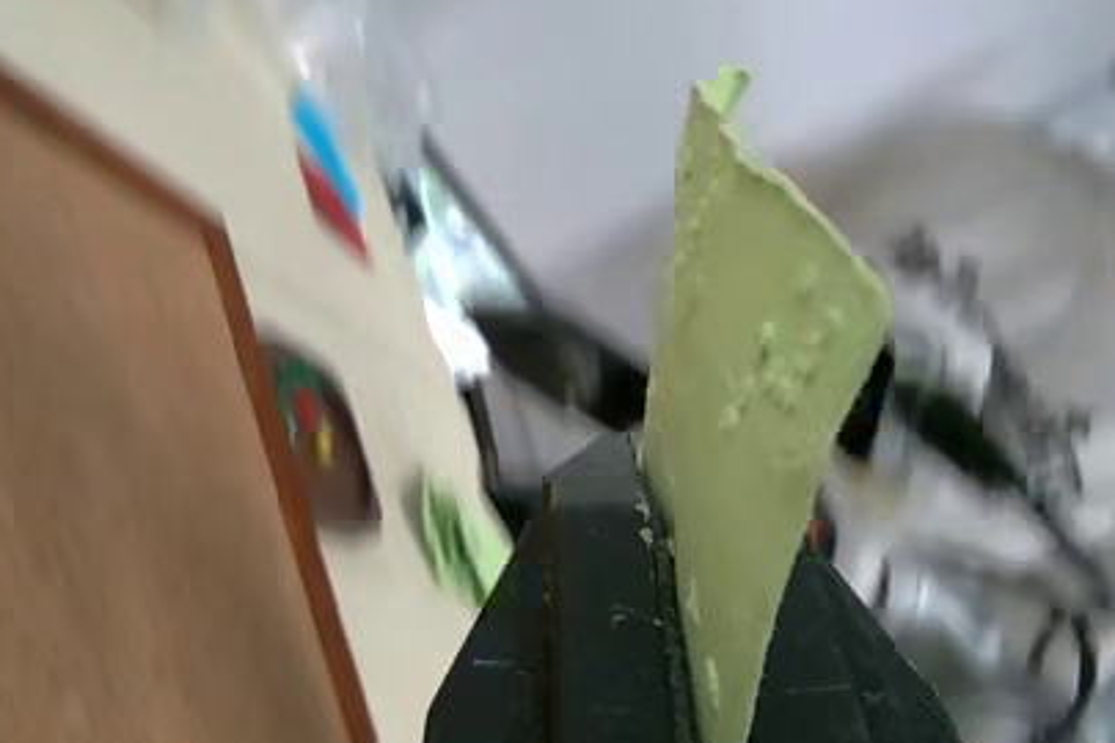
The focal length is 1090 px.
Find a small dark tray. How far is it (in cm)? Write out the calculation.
Pixel: (323, 438)
Edges: (296, 349), (353, 533)
Size in pixels = √((353 − 296)² + (533 − 349)²) = 193 px
Physical size ≈ 8.8 cm
Distance = focal length × physical size ÷ size in pixels = 1090 × 8.8 ÷ 193 = 49.7 cm
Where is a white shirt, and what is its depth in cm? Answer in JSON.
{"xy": [1091, 471], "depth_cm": 90.9}
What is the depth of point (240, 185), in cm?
53.0
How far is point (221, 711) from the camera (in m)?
0.316
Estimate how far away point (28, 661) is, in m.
0.248
